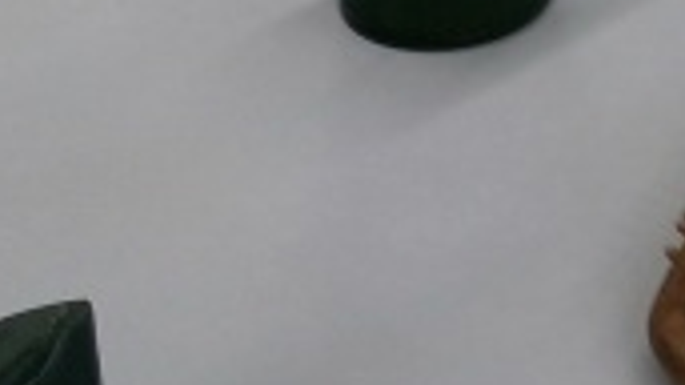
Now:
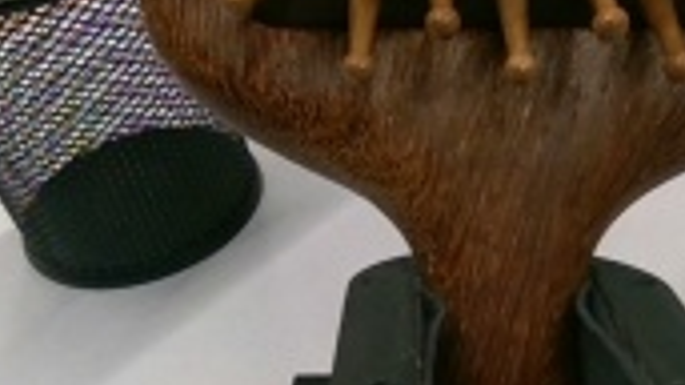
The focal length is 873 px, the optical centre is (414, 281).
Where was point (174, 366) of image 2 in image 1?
[488, 117]
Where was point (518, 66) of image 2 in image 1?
moved
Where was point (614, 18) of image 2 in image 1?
moved
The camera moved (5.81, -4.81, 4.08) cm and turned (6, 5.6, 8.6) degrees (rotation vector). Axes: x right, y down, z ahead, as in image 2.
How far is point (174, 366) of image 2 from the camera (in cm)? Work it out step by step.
Same point in image 1: (488, 117)
Lens distortion: small
Without the rotation = (488, 117) rotated by (-6, -5.6, -8.6) degrees = (384, 207)
Shift in x = 384 - 174 = 210 px
Pixels from centre = 384 - 414 = -30 px
Depth = (focal length * move right - pixels from centre * move ahead) / shift = (873 * 5.81 - (-30) * 4.08) / 210 = (5072.13 - (-122.4)) / 210 = 5194.53 / 210 = 24.7 cm
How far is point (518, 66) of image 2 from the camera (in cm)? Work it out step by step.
Same point in image 1: it moved, so can't triangulate
Depth ≈ 7.8 cm
